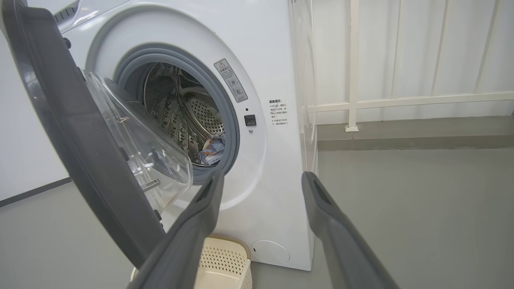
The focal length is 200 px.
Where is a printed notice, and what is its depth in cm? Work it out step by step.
Pixel: (279, 108)
Edges: (277, 99), (281, 125)
Span in the image = √((281 − 277)² + (125 − 99)²) = 26 px
True span ≈ 4.7 cm
Distance from the camera = focal length × true span / span in the image = 200 × 4.7 / 26 = 36.2 cm
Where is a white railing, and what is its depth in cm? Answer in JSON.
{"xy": [355, 104], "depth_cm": 102.4}
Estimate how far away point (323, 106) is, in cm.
106.6
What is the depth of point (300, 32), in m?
0.35
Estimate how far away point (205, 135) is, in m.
0.80
